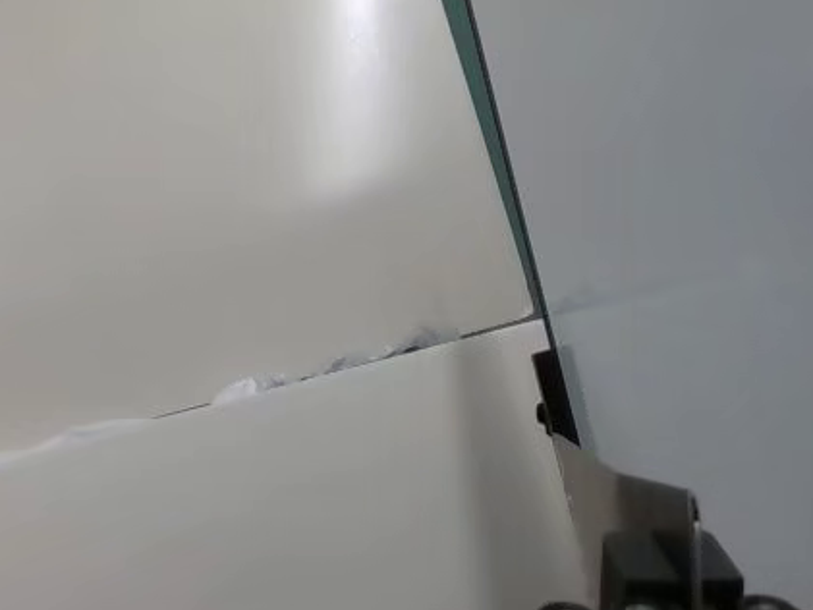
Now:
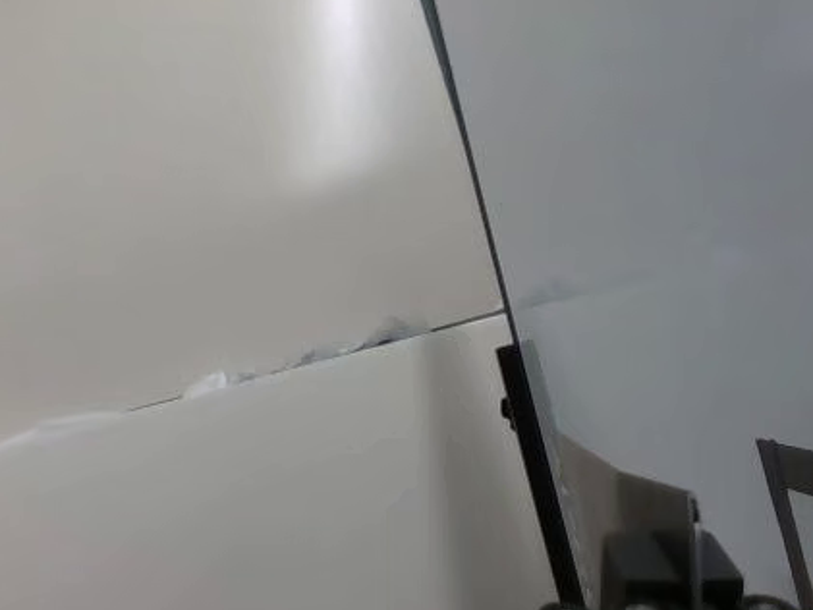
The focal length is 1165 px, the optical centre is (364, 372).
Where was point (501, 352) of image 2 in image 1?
[537, 357]
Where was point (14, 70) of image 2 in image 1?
[40, 80]
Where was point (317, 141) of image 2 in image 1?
[342, 150]
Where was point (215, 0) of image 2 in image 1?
[240, 11]
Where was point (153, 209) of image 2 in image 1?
[179, 217]
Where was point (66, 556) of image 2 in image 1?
[97, 562]
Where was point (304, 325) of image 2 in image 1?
[330, 332]
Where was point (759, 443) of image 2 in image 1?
out of view
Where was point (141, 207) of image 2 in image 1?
[167, 215]
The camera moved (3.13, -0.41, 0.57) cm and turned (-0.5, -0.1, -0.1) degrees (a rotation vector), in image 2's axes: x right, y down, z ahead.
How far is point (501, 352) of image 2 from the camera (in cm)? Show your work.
Same point in image 1: (537, 357)
Lens distortion: small
Without the rotation = (537, 357) rotated by (0.5, 0.1, 0.1) degrees = (539, 347)
Shift in x = 539 - 501 = 38 px
Pixels from centre = 539 - 364 = 175 px
Depth = (focal length * move right - pixels from centre * move ahead) / shift = (1165 * 3.13 - 175 * 0.57) / 38 = (3646.45 - 99.75) / 38 = 3546.7 / 38 = 93.3 cm
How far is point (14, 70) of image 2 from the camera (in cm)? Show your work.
Same point in image 1: (40, 80)
Lens distortion: small
Without the rotation = (40, 80) rotated by (0.5, 0.1, 0.1) degrees = (42, 69)
Shift in x = 42 - 14 = 28 px
Pixels from centre = 42 - 364 = -322 px
Depth = (focal length * move right - pixels from centre * move ahead) / shift = (1165 * 3.13 - (-322) * 0.57) / 28 = (3646.45 - (-183.54)) / 28 = 3829.99 / 28 = 136.8 cm
